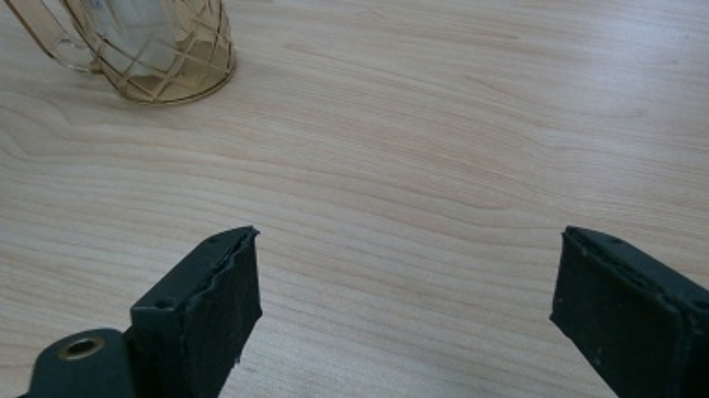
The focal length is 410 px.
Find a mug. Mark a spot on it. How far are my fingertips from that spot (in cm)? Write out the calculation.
Where the fingertips would meet: pixel (403, 246), depth ≈ 11.2 cm
Mug: pixel (157, 41), depth ≈ 19.3 cm
Forward = object depth − fingertip depth = 19.3 − 11.2 = 8.1 cm
Right of the fingertips ≈ -11.2 cm
Down from the fingertips ≈ -9.4 cm
Distance = √(forward² + right² + down²) = √(8.1² + (-11.2)² + (-9.4)²) = 16.7 cm
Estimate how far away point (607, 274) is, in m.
0.077
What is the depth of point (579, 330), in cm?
8.7
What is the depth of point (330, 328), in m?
0.140
